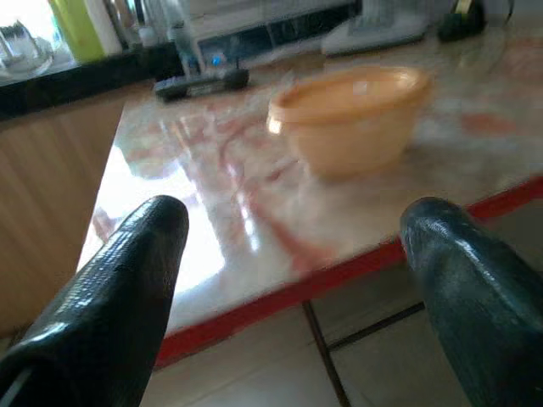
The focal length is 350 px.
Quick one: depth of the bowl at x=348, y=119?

The distance from the camera to the bowl at x=348, y=119 is 0.237 m.

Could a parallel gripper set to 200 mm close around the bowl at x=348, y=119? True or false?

True

